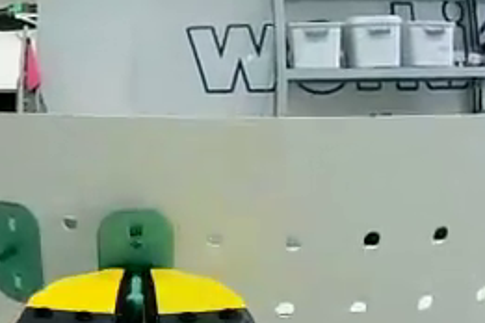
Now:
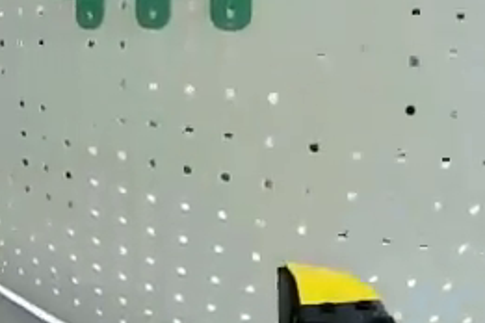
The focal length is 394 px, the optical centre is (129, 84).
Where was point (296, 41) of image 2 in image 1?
out of view
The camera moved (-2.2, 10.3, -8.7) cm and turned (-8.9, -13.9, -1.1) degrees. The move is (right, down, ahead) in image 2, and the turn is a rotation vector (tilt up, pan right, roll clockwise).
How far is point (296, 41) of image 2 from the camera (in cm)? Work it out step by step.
Match in image 1: out of view, so can't triangulate
Depth ~ 19.9 cm
